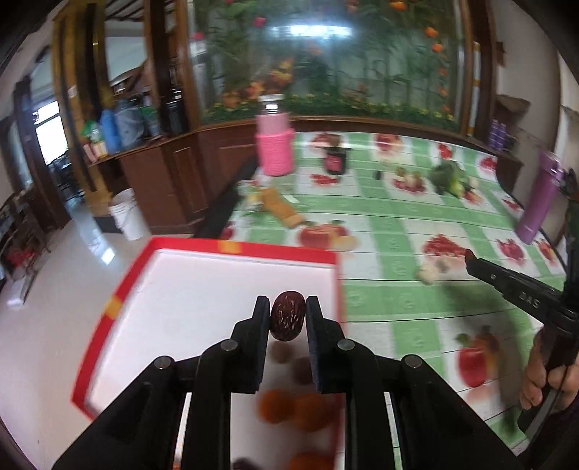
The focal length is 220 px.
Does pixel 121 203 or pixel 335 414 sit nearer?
pixel 335 414

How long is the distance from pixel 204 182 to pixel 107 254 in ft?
3.66

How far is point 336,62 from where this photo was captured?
37.08 inches

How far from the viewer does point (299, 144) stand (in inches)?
23.31

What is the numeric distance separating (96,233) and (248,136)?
1.96 meters

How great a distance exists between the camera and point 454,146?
49.2cm

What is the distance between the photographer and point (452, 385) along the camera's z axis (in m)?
0.15

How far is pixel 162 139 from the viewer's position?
3.746ft

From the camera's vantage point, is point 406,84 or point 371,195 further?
point 406,84

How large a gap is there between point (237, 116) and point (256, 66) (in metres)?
0.34

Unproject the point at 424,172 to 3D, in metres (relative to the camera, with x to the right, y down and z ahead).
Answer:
(0.370, -0.194, 0.499)

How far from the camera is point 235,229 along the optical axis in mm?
355

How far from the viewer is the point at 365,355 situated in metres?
0.07

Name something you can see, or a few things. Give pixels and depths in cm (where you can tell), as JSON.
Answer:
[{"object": "pink bottle", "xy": [274, 144], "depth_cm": 43.6}, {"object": "white floor", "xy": [46, 289]}, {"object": "dark red wrinkled date", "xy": [287, 316], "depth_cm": 11.3}, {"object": "dark jar", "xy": [334, 160], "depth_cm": 46.3}, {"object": "purple bottle", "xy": [539, 202]}]

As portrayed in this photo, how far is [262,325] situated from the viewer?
0.308ft

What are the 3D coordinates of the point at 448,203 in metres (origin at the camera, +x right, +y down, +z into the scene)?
(0.349, -0.090, 0.387)

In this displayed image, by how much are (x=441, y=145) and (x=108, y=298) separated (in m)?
1.92

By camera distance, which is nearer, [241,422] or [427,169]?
[241,422]
